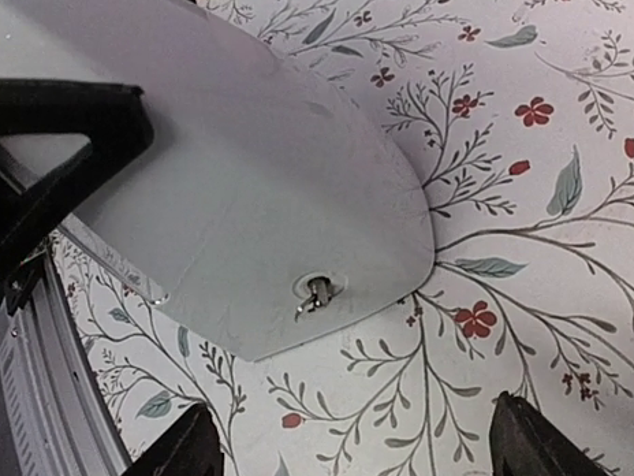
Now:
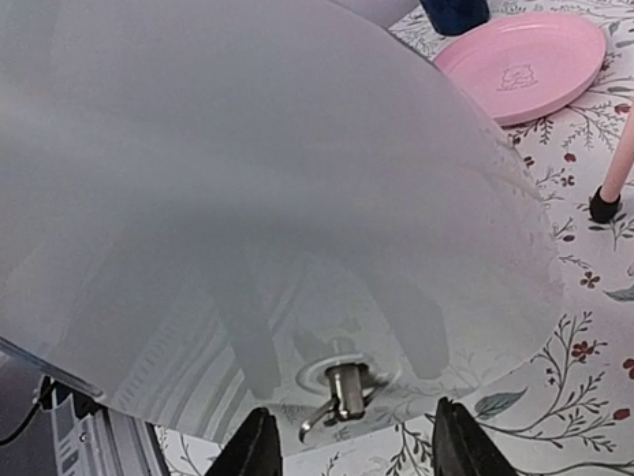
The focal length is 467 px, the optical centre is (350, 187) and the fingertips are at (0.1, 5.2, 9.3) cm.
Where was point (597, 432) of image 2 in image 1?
[491, 193]
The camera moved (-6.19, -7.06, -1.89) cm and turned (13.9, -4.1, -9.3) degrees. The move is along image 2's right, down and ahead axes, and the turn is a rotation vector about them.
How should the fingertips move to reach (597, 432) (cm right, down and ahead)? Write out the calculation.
Same point in image 1: (491, 193)
Lens distortion: too large to triangulate
Depth ≈ 19.8 cm
Right of the camera ≈ 13.0 cm
Down from the camera ≈ 12.9 cm
Offset = (right, down, depth) - fingertips = (13.0, 12.9, 19.8) - (0.1, 5.2, 9.3) = (12.9, 7.7, 10.5) cm
Would closing now pinch that exact spot? no
